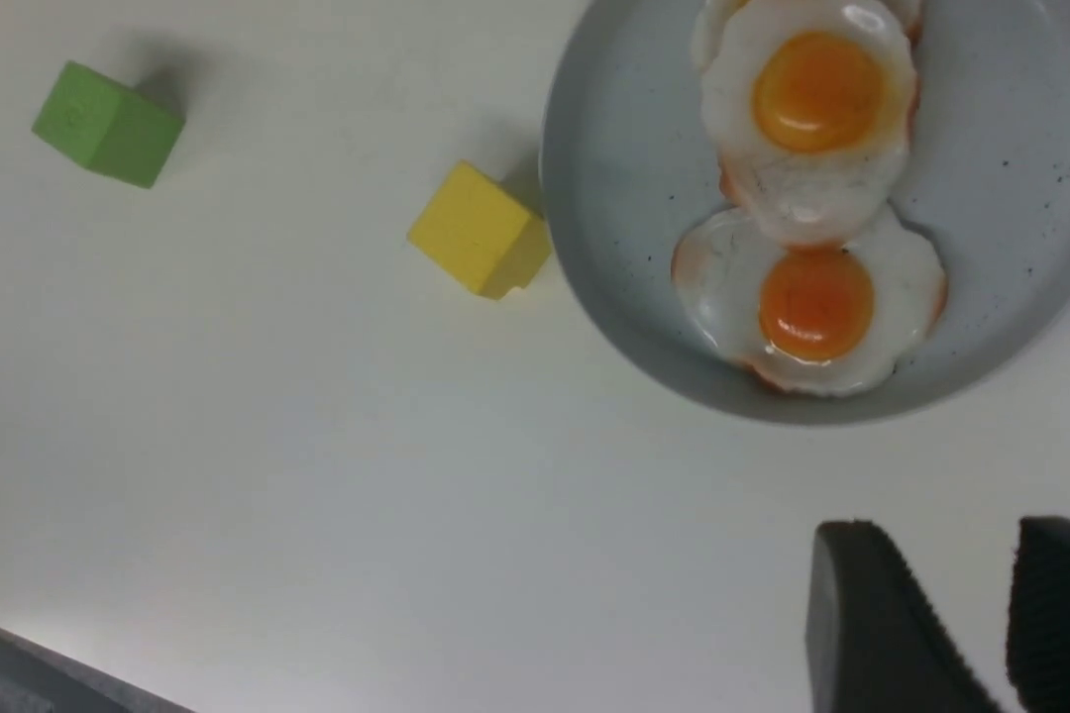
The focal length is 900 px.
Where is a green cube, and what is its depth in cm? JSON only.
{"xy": [104, 125], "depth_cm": 36.5}
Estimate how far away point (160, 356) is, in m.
0.39
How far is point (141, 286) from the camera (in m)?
0.40
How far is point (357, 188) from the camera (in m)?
0.37
